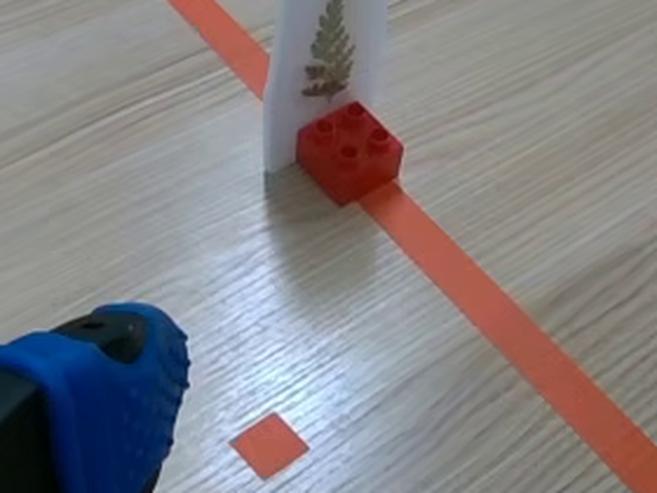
* **the spot at pixel (x=41, y=10) distance from viewpoint:** 451 mm
* **camera-to-spot at pixel (x=491, y=130) distance:** 409 mm
* **estimated depth of the spot at pixel (x=24, y=179):** 389 mm
* **the spot at pixel (x=90, y=275) ↔ the spot at pixel (x=491, y=130) distance:** 182 mm
* **point-to-point distance the spot at pixel (x=41, y=10)–the spot at pixel (x=76, y=426):** 391 mm
* **the spot at pixel (x=90, y=275) distance from lens:** 361 mm
